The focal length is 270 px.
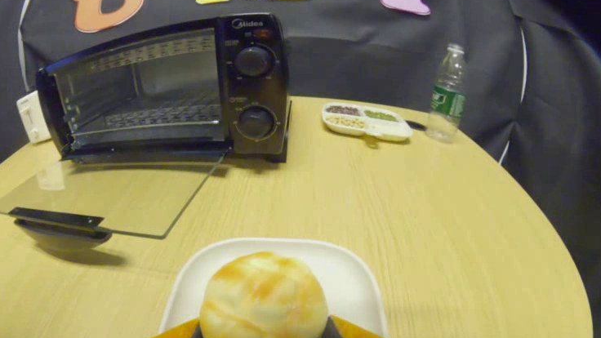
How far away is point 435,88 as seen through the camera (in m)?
0.426

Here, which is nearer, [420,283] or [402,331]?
[402,331]

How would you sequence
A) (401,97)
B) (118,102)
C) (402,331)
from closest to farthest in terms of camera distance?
(402,331)
(118,102)
(401,97)

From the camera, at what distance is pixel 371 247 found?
0.201 m

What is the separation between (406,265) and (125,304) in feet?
0.722

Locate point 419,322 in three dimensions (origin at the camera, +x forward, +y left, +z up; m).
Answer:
(0.135, -0.088, -0.111)

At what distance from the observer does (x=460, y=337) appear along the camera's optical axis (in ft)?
0.395

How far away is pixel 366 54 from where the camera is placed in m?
0.719

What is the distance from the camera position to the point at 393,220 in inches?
9.22

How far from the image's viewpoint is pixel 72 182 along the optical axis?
0.266m

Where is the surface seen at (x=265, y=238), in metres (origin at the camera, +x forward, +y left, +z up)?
(0.195, 0.027, -0.062)

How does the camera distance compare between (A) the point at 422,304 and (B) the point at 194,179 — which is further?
(B) the point at 194,179

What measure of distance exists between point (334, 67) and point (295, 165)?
56.2cm

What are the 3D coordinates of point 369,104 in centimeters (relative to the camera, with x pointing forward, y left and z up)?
(60.6, -16.9, 18.2)

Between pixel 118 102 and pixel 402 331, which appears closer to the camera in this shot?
pixel 402 331

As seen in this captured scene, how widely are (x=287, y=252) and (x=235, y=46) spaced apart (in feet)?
0.743

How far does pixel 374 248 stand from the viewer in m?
0.200

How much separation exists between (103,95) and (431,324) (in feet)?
1.783

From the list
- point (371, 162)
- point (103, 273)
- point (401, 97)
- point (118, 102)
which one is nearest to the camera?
point (103, 273)

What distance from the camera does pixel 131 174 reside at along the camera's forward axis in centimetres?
28.7

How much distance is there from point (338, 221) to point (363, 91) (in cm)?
65.8

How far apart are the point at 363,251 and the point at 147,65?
474 mm

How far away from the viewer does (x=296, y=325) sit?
9.9cm
